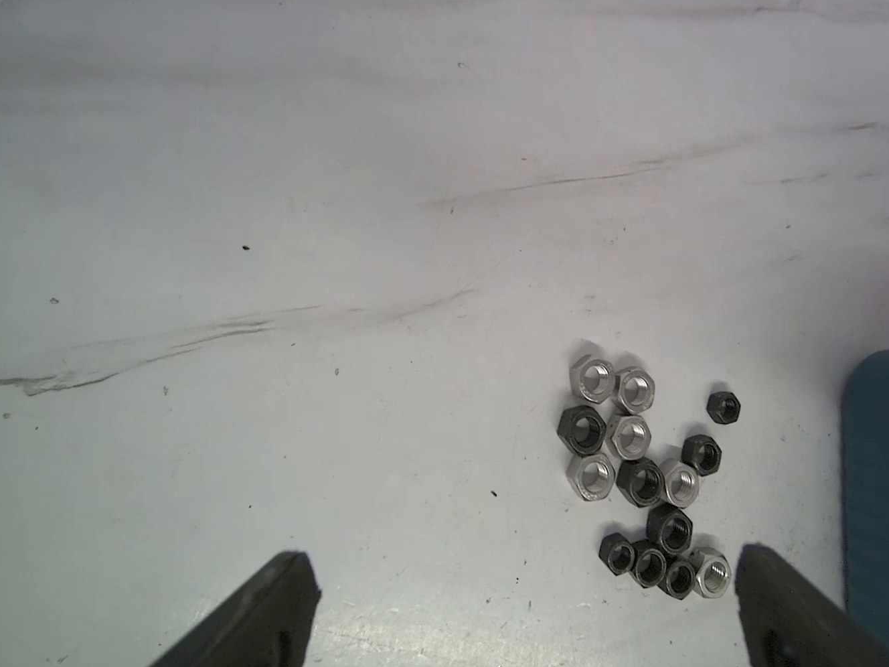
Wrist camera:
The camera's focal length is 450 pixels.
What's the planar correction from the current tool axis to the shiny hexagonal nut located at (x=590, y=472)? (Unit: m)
0.048 m to the right, then 0.107 m down
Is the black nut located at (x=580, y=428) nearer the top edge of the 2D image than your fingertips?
yes
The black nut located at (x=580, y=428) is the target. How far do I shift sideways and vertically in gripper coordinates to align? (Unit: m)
0.043 m to the right, then 0.085 m down
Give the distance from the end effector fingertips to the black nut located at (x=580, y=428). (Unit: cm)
17.0 cm
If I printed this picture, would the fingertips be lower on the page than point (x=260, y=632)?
no
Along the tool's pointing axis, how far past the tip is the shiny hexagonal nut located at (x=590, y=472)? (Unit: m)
0.130 m
